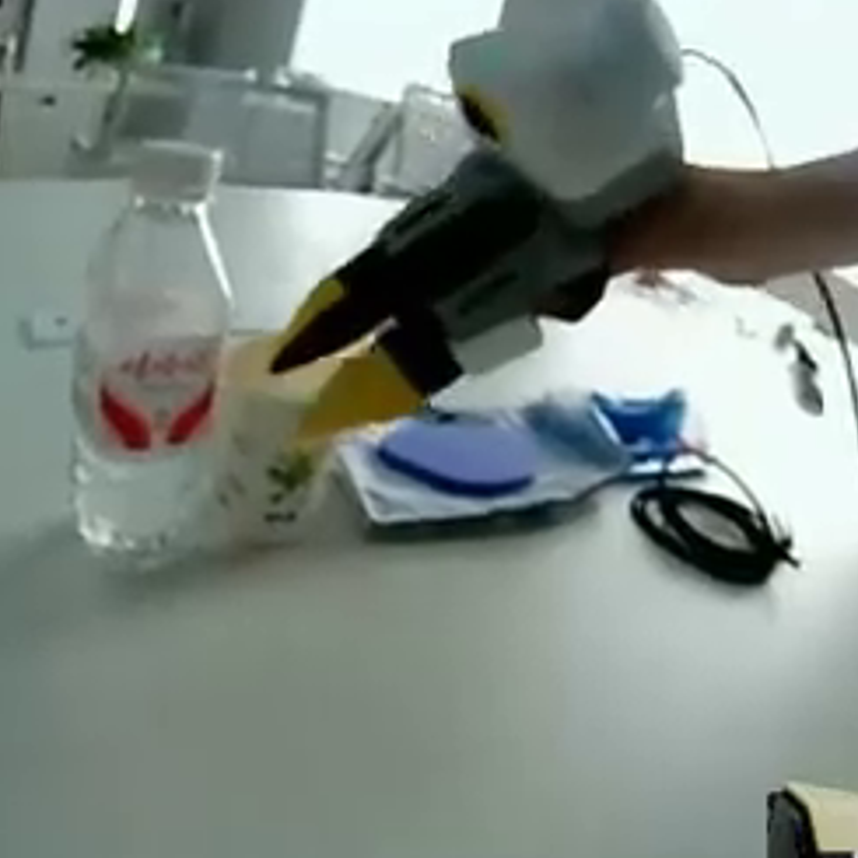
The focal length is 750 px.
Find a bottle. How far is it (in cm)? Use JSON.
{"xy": [159, 295], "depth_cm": 25.1}
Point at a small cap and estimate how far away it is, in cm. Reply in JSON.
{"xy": [166, 169], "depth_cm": 23.5}
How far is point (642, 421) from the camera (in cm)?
52.9
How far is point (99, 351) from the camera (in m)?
0.258
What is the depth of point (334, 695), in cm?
27.9
